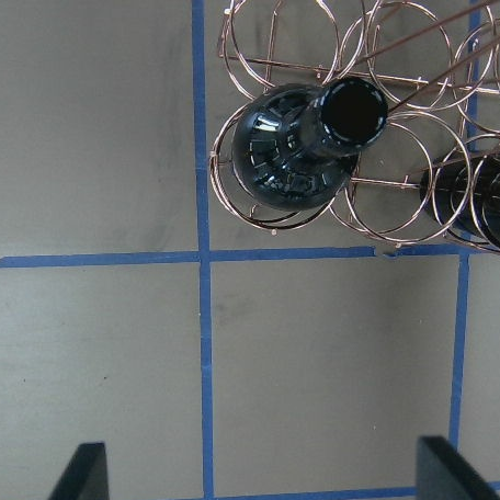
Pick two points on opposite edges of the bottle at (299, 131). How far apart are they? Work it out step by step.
Actual size ≈ 6.7 cm
Opposite edges: (254, 100), (353, 169)
Size in the image = sqrt((353 - 254)^2 + (169 - 100)^2) = 121 px
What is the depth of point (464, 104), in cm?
44.0
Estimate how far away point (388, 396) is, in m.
0.480
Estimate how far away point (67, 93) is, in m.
0.423
